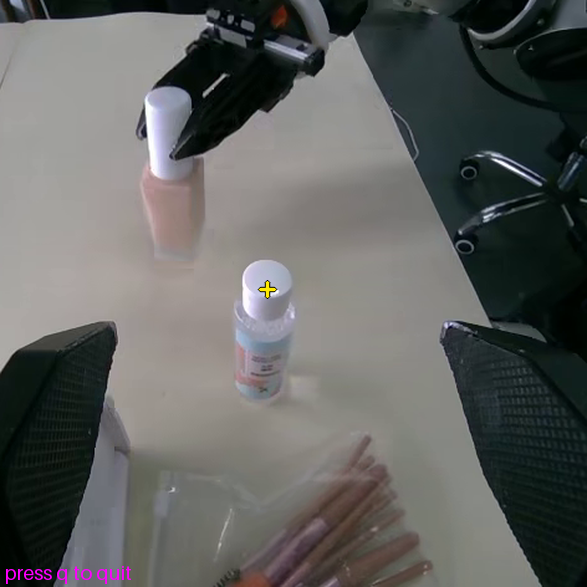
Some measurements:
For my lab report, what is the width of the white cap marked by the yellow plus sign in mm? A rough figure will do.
22 mm.
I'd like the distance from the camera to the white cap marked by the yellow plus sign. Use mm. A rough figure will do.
220 mm.
